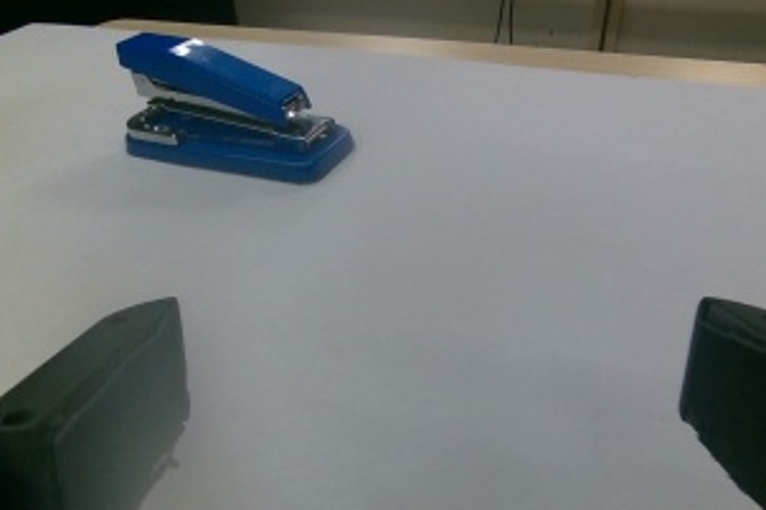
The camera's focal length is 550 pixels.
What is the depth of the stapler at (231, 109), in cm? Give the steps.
Real size ≈ 5.7 cm
Endpoints: (222, 168), (240, 60)
Size in pixels = sqrt((240 - 222)^2 + (168 - 60)^2) = 109 px
Distance = focal length * real size / size in pixels = 550 * 5.7 / 109 = 28.8 cm
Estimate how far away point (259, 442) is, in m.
0.168
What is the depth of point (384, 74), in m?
0.384
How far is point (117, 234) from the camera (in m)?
0.260
